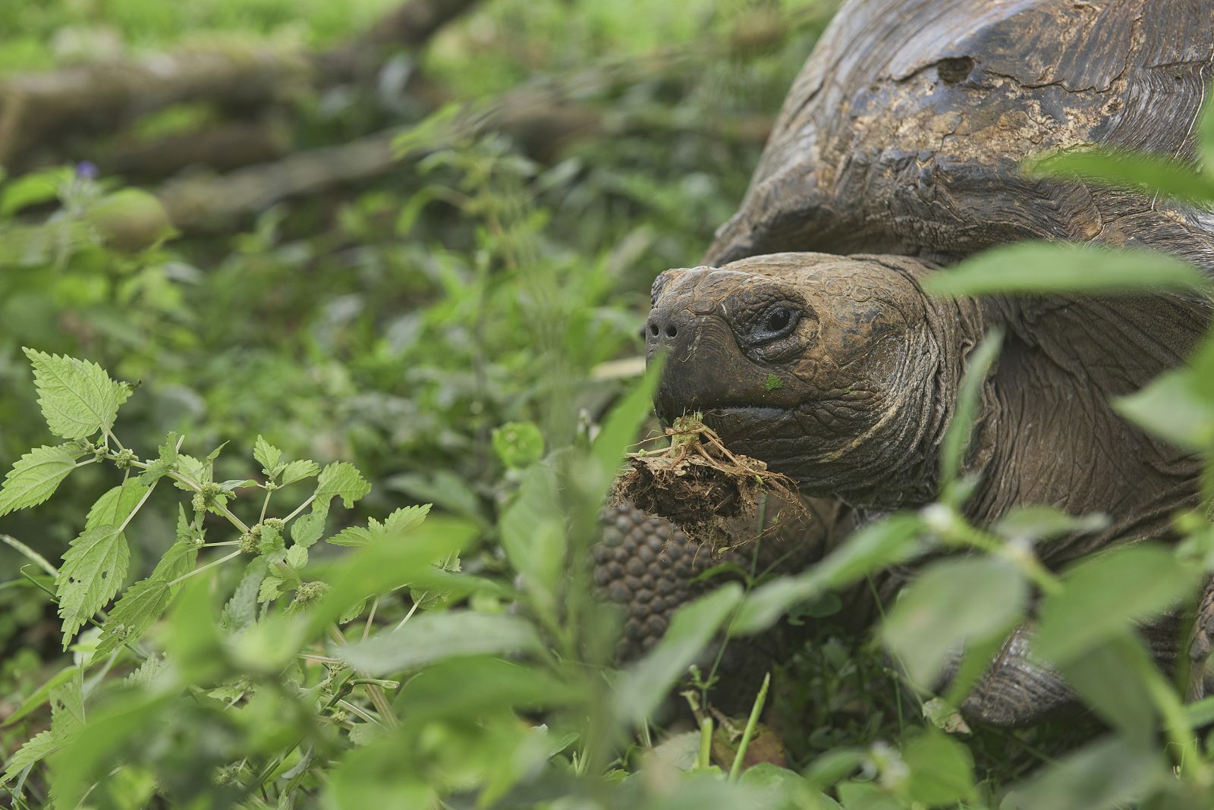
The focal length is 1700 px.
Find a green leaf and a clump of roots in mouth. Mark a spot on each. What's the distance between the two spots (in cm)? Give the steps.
Green leaf: pixel (441, 642), depth: about 59.3 cm
Clump of roots in mouth: pixel (704, 486), depth: about 85.5 cm
Gap in the image plane: about 11.5 cm
Depth gap = 85.5 - 59.3 = 26.2 cm
Distance = sqrt(gap in the image plane^2 + depth gap^2) = sqrt(11.5^2 + 26.2^2) = 28.6 cm
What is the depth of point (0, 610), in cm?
120.7
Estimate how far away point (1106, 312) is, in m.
0.905
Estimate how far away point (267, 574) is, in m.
0.773
